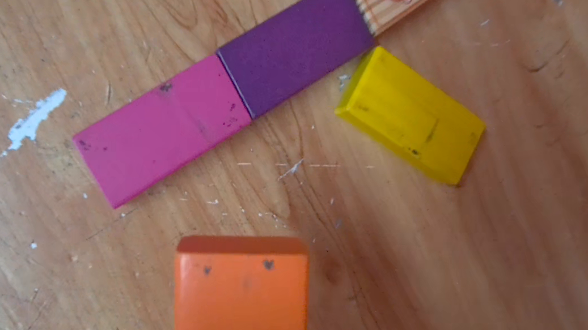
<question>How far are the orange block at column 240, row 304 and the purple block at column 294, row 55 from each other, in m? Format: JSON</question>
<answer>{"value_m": 0.101}</answer>
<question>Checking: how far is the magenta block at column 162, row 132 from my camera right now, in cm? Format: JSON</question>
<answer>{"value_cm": 14.2}</answer>
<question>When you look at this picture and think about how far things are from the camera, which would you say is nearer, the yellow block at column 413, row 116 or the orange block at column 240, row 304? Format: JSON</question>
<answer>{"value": "orange block"}</answer>
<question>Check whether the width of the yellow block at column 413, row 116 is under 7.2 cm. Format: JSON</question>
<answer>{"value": true}</answer>
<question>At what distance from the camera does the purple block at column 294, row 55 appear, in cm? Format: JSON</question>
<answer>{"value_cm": 15.2}</answer>
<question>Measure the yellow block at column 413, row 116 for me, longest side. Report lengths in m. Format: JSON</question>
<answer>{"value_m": 0.063}</answer>
